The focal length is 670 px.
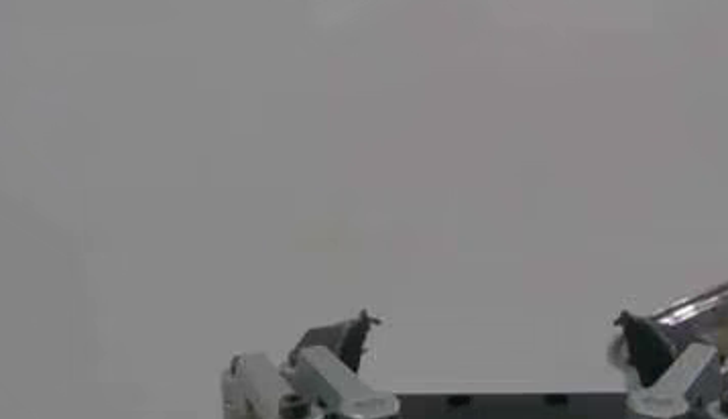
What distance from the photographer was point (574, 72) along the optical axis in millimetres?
646

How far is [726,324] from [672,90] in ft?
1.089

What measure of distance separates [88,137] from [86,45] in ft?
0.272

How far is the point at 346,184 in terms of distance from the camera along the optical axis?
24.78 inches

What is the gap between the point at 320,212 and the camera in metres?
0.627

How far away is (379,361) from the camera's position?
0.619m

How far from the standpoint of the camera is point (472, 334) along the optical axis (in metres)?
0.623

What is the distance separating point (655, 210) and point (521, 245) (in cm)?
14.5

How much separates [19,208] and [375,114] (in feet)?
1.039

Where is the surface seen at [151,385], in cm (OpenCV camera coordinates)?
(-17.9, 15.0, 61.3)

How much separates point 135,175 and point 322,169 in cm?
16.3

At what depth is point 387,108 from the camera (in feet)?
2.085

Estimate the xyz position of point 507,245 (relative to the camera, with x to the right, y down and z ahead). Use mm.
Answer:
(138, 34, 630)

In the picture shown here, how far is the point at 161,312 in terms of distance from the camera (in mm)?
618

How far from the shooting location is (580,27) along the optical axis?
2.131 feet

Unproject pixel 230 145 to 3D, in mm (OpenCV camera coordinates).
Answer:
(-118, -59, 629)

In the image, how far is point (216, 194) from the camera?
0.626 meters

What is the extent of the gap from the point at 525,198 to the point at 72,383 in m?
0.430
